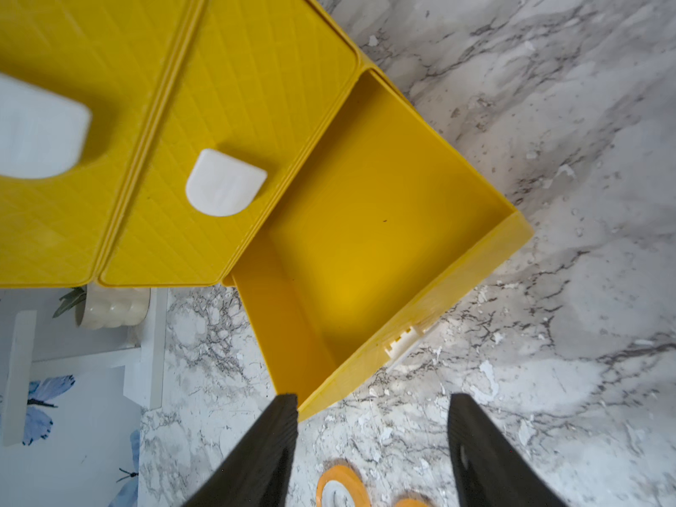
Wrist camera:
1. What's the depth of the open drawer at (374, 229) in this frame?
Somewhere near 0.22 m.
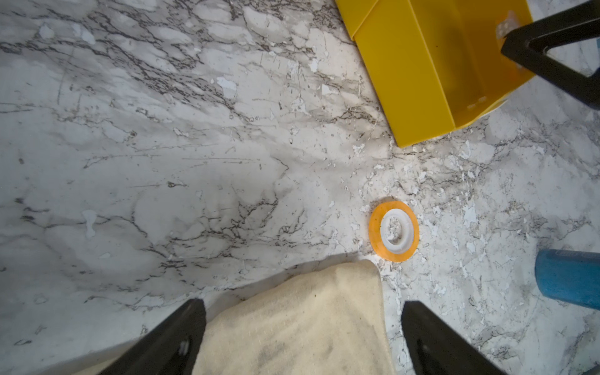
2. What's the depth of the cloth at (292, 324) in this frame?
Somewhere near 0.16 m.
